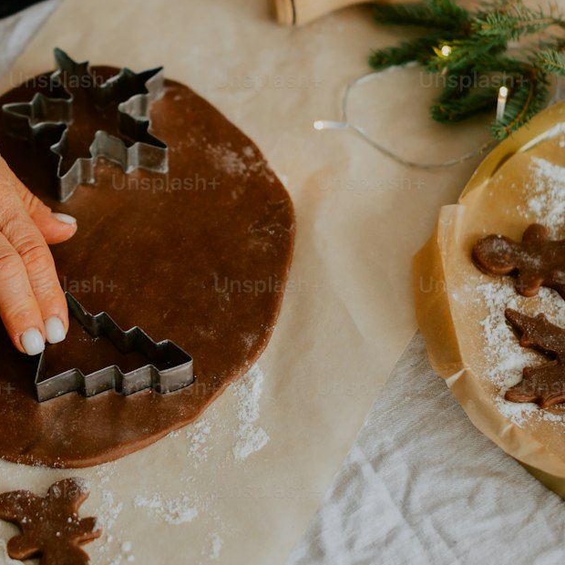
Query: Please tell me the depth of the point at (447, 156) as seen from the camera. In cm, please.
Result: approximately 90.2 centimeters
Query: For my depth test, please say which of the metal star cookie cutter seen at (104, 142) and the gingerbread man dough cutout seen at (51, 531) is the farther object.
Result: the metal star cookie cutter
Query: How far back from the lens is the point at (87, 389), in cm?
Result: approximately 77.0 centimeters
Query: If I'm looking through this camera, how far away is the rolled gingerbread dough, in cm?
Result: approximately 83.0 centimeters
